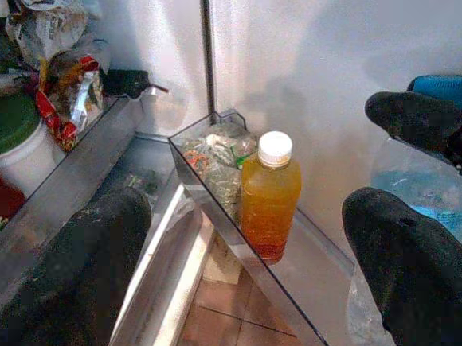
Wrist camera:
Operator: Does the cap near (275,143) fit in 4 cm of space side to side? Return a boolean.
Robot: true
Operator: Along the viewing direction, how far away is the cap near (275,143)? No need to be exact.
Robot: Looks like 29 cm.
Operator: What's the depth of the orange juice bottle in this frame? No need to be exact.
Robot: It's roughly 31 cm from the lens.
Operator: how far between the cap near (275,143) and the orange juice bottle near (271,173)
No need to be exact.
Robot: I get 3 cm.
